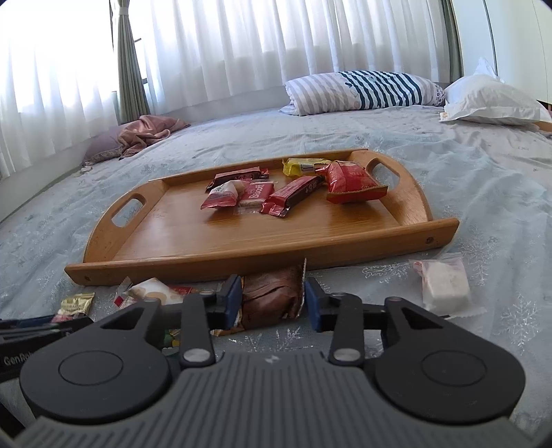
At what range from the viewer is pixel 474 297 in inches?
5.02

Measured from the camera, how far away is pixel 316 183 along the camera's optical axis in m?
0.302

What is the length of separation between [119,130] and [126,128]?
4.0cm

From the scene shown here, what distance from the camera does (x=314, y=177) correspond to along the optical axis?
0.990 feet

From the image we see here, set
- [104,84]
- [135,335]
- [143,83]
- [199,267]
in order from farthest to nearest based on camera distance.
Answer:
[143,83], [104,84], [199,267], [135,335]

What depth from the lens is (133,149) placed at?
98.0 centimetres

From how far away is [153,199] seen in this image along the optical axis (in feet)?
1.173

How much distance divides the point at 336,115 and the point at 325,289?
986 millimetres

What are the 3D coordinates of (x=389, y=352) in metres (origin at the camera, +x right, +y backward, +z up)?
(0.029, -0.055, -0.034)

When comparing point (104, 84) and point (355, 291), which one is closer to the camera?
point (355, 291)

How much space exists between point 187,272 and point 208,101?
1.673 meters

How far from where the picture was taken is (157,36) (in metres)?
1.313

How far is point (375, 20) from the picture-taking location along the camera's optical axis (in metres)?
1.227

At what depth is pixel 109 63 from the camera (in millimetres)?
1220

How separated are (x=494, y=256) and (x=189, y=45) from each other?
1876mm

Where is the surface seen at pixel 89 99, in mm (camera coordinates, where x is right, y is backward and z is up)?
(-1056, -1068, 693)

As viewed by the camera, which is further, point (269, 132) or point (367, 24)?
point (367, 24)

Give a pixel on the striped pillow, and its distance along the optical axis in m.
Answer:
[366,90], 1.102 m
